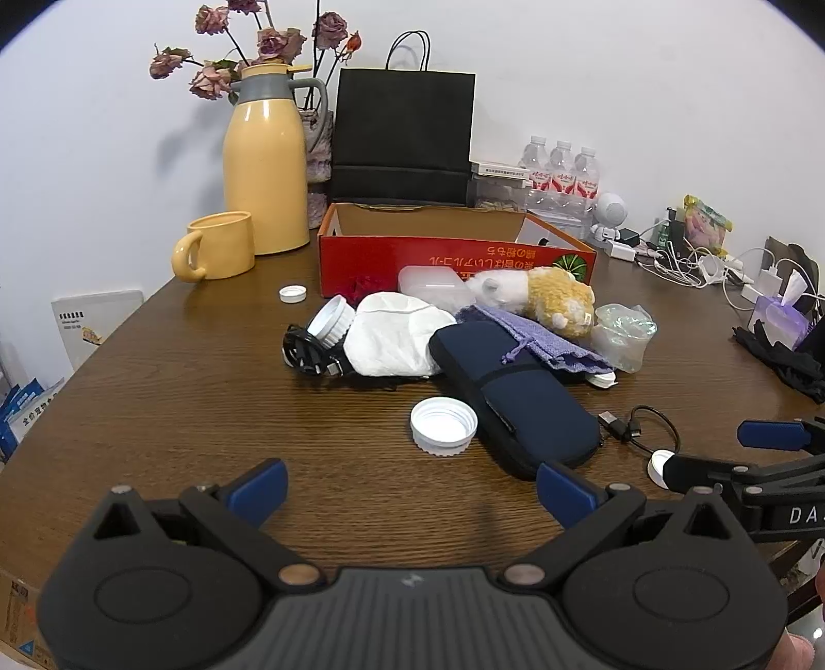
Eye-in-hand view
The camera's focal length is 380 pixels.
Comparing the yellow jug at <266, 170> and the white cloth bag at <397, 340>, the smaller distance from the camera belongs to the white cloth bag.
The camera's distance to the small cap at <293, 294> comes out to 398 mm.
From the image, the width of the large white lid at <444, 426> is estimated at 41 mm.
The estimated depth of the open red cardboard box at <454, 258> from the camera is 399 mm.
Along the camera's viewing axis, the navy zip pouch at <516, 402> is 228 mm out.
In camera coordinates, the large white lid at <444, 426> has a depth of 229 mm.
